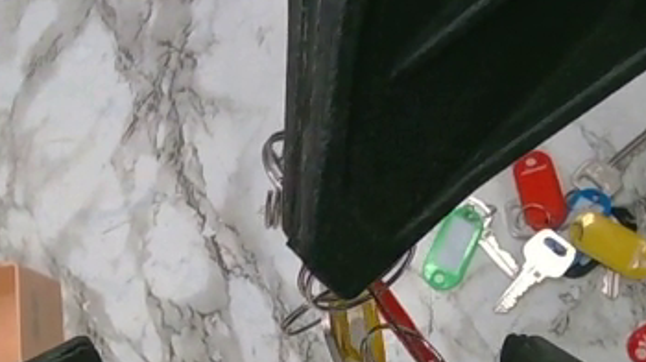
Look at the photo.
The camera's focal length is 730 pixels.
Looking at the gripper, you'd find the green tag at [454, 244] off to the right in this shot.
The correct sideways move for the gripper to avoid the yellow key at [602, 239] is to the left.
